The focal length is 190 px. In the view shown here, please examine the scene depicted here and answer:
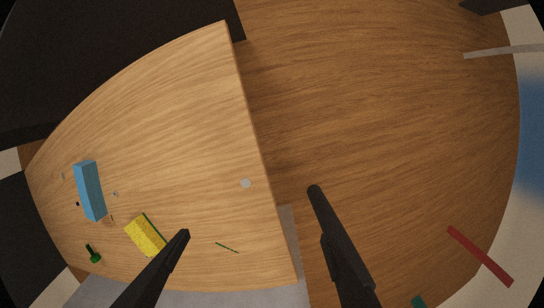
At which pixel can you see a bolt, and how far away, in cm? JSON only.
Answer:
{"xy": [93, 255], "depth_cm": 36.4}

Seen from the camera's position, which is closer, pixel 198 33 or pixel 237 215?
pixel 198 33

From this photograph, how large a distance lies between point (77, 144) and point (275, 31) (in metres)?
1.047

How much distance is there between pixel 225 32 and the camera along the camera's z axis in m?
0.261

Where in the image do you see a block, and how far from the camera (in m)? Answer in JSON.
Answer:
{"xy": [90, 189], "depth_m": 0.288}

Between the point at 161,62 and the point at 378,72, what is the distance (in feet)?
3.751

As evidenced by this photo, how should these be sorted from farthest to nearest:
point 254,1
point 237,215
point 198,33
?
point 254,1
point 237,215
point 198,33

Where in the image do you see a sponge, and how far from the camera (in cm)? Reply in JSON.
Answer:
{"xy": [145, 235], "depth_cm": 31.0}

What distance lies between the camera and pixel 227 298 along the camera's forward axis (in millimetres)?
528

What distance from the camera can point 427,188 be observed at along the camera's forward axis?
3.721 ft

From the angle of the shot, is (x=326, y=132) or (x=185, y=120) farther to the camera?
(x=326, y=132)

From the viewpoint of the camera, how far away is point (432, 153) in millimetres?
1066

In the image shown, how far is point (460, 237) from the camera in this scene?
1.039 meters

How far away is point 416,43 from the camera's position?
0.878 m

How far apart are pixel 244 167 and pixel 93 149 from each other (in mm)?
392

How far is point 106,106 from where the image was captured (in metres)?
0.284

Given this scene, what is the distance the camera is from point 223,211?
1.103ft

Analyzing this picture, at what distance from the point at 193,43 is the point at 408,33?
1.426 metres

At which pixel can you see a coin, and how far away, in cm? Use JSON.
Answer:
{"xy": [245, 183], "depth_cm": 32.0}

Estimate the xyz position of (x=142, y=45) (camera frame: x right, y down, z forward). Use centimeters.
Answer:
(-54.5, -45.6, 55.5)

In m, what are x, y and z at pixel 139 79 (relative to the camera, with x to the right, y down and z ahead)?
(-0.256, -0.145, 0.275)
